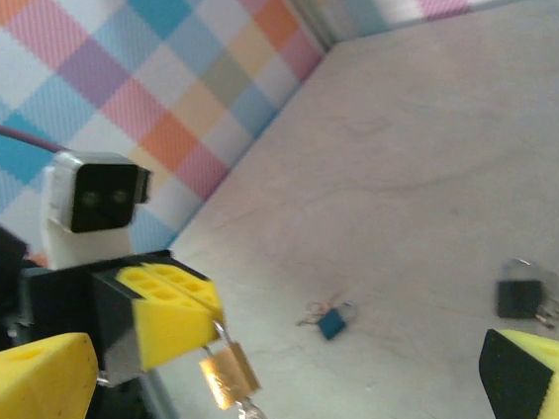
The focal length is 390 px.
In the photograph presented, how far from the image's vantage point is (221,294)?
547 millimetres

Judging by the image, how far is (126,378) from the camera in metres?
0.192

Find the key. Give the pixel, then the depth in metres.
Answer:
[326, 309], 0.412 metres

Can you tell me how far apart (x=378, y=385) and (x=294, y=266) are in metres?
0.190

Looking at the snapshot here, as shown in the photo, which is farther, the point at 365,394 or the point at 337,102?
the point at 337,102

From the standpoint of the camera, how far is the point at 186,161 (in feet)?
2.570

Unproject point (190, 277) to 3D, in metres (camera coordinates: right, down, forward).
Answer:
(-0.050, 0.038, 0.220)

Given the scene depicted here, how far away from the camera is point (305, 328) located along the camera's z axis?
0.416 metres

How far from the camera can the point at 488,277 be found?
32.6 cm

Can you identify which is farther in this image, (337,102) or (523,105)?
(337,102)

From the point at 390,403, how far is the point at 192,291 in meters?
0.203

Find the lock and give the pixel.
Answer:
[518,298]

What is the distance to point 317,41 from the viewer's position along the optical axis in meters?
0.886

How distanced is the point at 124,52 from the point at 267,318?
0.532m

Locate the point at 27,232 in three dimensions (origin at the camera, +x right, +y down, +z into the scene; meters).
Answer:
(-0.430, 0.039, 0.658)

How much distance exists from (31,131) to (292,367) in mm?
561

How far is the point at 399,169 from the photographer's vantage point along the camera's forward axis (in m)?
0.477

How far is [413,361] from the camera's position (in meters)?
0.322

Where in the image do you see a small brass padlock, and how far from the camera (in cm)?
(229, 373), 17.9 cm

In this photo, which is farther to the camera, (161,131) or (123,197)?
(161,131)
